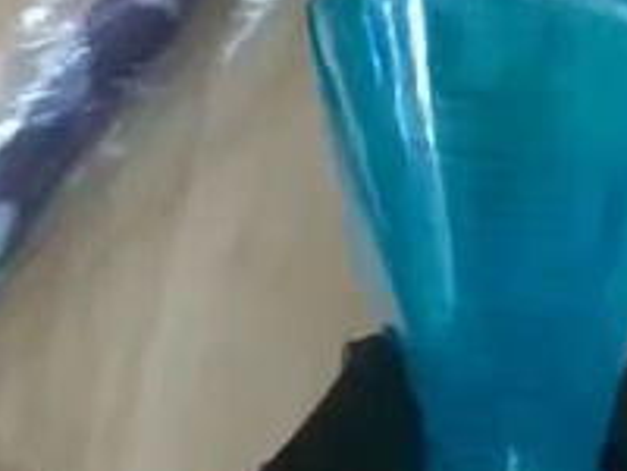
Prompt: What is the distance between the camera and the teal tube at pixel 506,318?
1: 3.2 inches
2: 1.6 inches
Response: 1

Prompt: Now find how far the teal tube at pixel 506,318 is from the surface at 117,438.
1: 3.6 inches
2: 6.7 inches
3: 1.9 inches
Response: 1

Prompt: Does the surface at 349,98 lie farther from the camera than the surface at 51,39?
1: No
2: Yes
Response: 1

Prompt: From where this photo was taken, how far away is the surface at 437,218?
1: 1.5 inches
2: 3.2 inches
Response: 2

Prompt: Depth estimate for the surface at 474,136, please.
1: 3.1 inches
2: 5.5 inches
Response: 1

